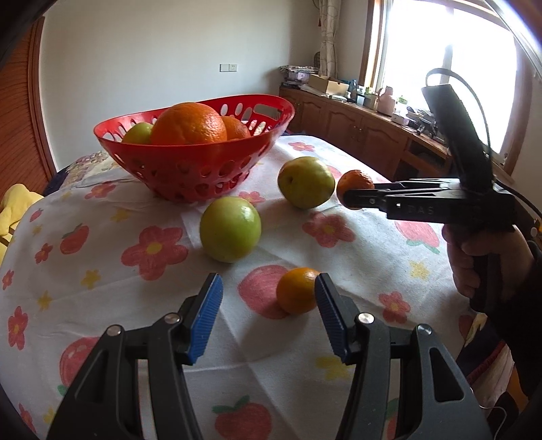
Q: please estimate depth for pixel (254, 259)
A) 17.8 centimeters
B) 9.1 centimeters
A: A
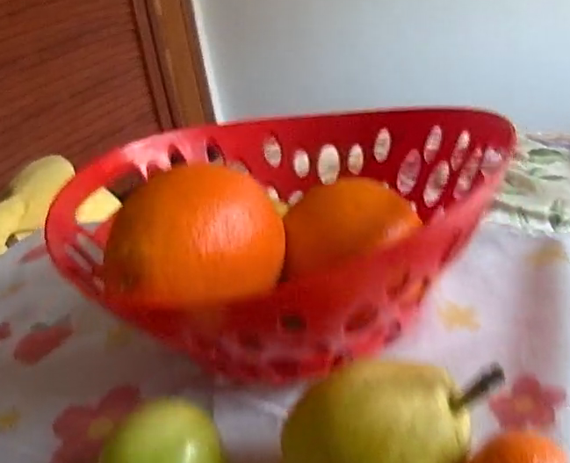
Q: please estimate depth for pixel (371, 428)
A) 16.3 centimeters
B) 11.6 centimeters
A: A
